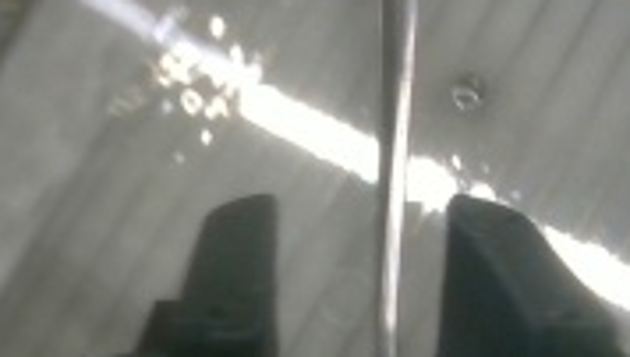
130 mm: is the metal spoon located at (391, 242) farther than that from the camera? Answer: yep
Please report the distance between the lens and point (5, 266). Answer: 180 mm
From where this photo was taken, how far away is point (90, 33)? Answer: 173 mm
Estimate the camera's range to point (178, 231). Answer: 180 mm
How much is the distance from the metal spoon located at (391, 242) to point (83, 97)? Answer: 79 mm
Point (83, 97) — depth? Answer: 179 mm
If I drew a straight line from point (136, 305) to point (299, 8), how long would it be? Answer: 81 mm
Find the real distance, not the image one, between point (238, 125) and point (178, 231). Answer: 29 mm
